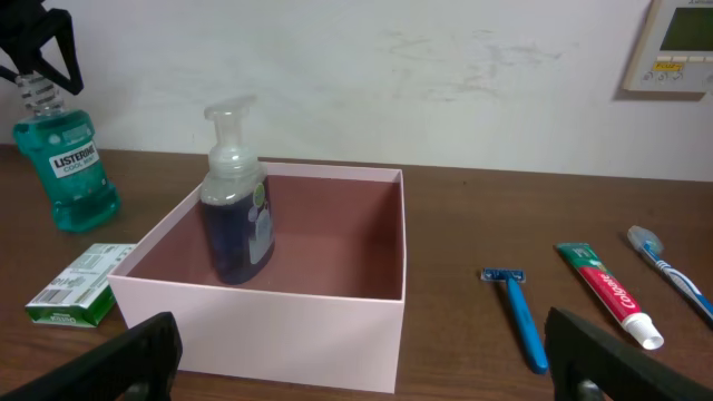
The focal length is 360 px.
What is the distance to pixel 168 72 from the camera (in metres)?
0.59

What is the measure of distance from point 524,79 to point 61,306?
0.62 m

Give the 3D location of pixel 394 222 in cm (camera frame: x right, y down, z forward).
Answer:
(4.4, 2.4, 38.2)

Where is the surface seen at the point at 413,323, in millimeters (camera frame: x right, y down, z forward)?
(53, 110, 318)

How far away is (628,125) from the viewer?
1.838 ft

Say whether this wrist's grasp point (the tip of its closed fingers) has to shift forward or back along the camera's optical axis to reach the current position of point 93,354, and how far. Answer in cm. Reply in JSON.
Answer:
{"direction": "back", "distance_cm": 2.5}

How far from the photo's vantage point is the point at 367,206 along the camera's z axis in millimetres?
402

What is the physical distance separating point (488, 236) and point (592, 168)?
30.0 cm

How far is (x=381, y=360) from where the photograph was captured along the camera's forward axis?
0.785ft

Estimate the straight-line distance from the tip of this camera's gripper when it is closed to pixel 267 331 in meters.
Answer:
0.16

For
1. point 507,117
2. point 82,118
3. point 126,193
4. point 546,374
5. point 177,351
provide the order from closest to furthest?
point 177,351 → point 546,374 → point 82,118 → point 126,193 → point 507,117

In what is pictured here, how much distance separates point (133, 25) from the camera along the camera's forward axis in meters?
0.56

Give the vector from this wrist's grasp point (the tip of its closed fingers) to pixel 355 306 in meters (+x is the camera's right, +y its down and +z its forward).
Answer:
(0.002, 0.030, 0.122)

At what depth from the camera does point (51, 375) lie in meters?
0.06

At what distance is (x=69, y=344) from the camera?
0.963 feet

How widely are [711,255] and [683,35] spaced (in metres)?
0.29

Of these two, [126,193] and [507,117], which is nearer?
[126,193]

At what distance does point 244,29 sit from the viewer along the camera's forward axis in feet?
1.80

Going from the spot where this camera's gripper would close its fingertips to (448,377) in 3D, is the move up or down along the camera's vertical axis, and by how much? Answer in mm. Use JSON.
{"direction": "down", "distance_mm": 100}

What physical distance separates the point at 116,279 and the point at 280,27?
17.48 inches

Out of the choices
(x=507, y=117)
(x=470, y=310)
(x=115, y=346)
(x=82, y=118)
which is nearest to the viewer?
(x=115, y=346)

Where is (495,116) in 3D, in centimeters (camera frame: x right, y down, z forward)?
(22.6, -13.2, 57.5)

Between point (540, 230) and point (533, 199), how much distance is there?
0.272 feet

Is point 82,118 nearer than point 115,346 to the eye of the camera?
No

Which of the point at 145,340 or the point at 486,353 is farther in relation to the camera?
the point at 486,353

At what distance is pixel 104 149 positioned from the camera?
2.204ft

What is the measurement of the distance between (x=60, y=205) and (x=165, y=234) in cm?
23.5
